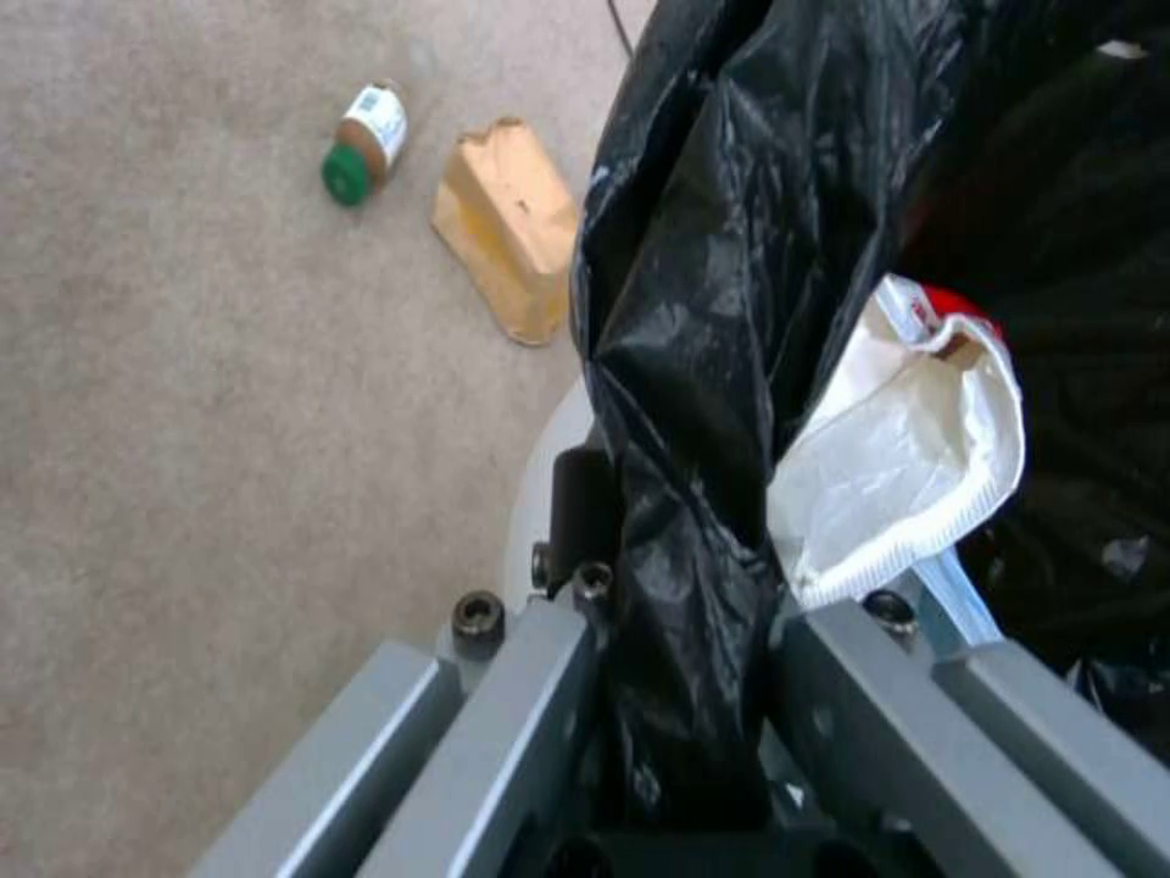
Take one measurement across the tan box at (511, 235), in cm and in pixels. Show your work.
Real span: about 12.0 cm
Edges: (465, 266), (572, 195)
Span in pixels = sqrt((572 - 465)^2 + (266 - 195)^2) = 128 px
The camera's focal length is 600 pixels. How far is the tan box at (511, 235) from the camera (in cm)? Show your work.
Distance = focal length * real span / span in pixels = 600 * 12.0 / 128 = 56.2 cm
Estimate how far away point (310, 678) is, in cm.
42.8
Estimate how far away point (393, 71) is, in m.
0.640
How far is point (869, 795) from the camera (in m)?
0.075
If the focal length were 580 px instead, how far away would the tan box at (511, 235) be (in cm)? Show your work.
Distance = focal length * real span / span in pixels = 580 * 12.0 / 128 = 54.4 cm
